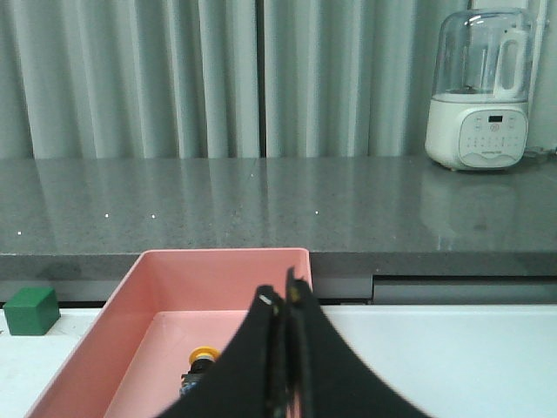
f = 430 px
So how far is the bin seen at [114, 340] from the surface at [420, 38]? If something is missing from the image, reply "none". Around 1.044 metres.
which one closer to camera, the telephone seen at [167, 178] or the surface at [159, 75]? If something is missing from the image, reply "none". none
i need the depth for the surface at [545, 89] About 1.127 metres from the camera.
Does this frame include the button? yes
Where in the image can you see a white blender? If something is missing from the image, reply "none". [479, 91]
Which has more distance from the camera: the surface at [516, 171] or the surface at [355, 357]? The surface at [516, 171].
